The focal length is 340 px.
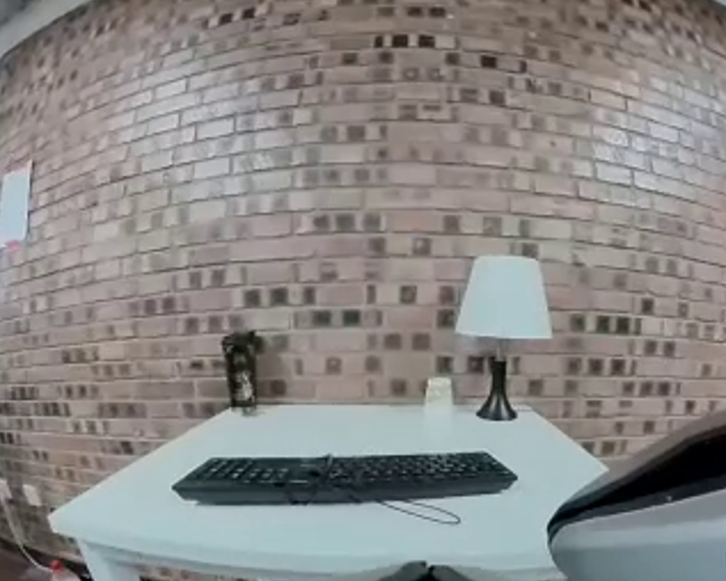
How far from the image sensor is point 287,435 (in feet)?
2.12

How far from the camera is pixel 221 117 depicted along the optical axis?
1006 mm

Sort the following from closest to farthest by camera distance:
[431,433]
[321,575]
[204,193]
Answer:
[321,575] → [431,433] → [204,193]

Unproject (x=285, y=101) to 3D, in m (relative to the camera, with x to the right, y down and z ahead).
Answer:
(-0.223, -0.533, 0.983)

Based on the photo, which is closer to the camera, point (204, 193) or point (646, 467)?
point (646, 467)

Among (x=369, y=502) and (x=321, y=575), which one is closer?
(x=321, y=575)

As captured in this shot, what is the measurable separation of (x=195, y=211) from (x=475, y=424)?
0.93 m

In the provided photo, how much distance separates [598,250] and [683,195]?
37.6cm

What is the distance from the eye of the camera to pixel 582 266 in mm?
841

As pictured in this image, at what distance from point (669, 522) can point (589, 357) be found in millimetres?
940

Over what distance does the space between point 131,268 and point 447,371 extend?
0.97 m

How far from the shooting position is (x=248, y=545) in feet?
0.96

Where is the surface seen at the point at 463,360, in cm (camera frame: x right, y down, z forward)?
(25.9, 17.4, 85.8)

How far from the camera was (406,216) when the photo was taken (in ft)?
2.98

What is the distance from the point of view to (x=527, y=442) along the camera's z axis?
0.55 meters

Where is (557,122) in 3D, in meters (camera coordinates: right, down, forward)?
(0.511, -0.502, 0.884)

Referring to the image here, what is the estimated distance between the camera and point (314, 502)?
376 mm

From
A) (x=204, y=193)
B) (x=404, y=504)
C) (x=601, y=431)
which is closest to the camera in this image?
(x=404, y=504)

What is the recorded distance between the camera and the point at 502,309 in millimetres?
674

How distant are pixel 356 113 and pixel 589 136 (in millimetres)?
640

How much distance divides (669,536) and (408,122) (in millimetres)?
1020

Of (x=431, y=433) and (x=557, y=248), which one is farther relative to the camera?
(x=557, y=248)

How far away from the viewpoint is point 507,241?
0.87 meters
